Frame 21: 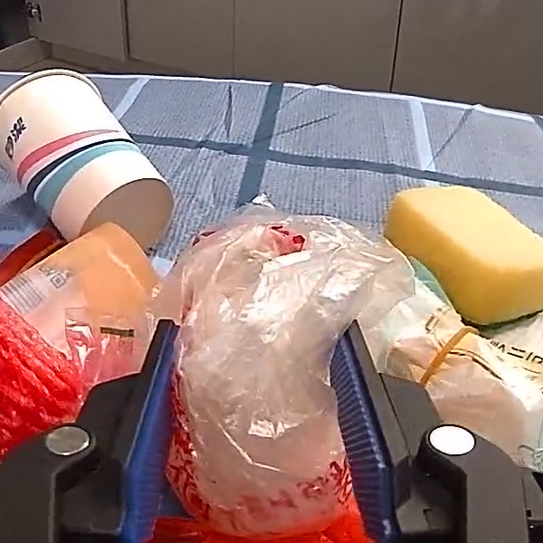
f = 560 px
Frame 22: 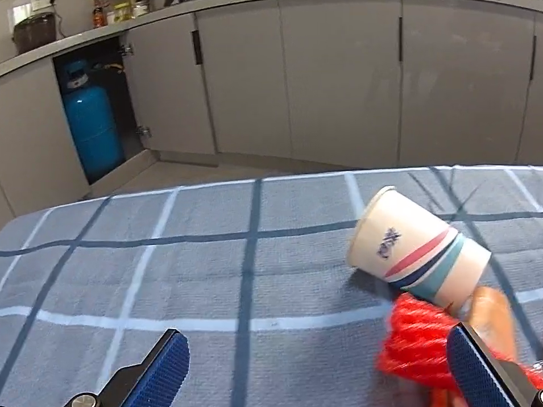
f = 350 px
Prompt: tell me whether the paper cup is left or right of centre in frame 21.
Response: left

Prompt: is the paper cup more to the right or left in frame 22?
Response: right

